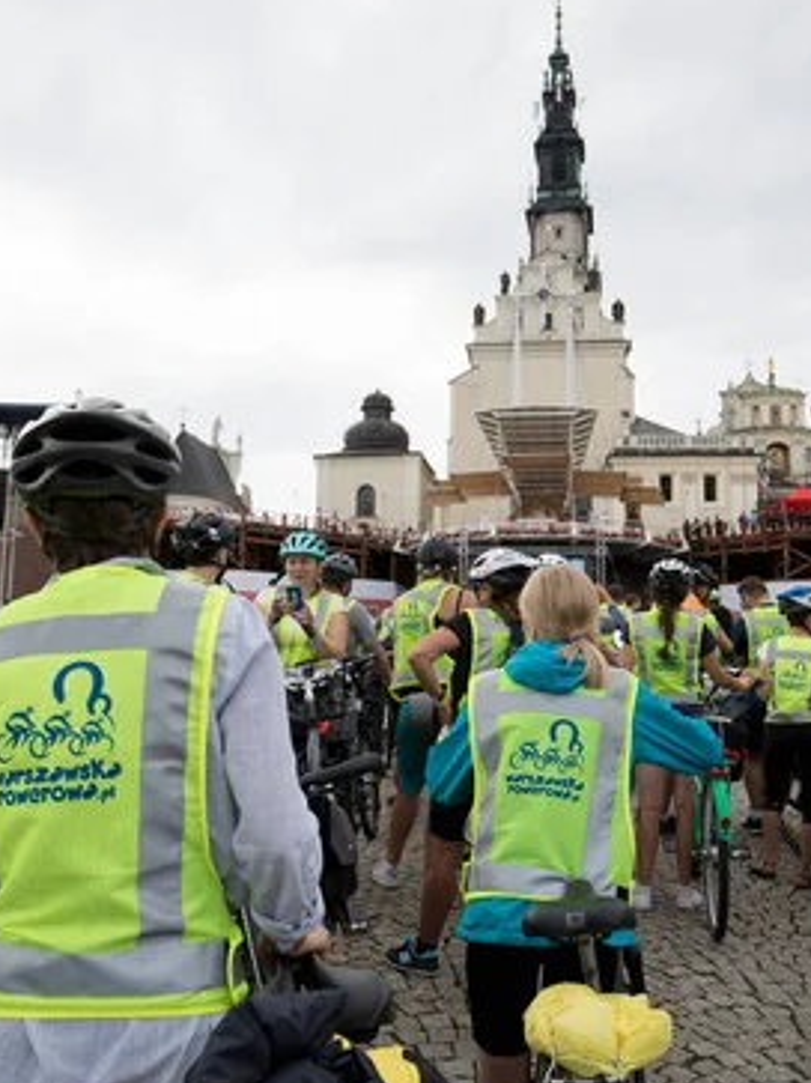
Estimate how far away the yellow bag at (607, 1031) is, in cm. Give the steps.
Opposite edges: (523, 1019), (671, 1045)
True span ≈ 37.4 cm
Span in the image = sqrt((671 - 523)^2 + (1045 - 1019)^2) = 150 px
Focal length ≈ 1000 px
Depth = focal length * true span / span in the image = 1000 * 37.4 / 150 = 249.3 cm
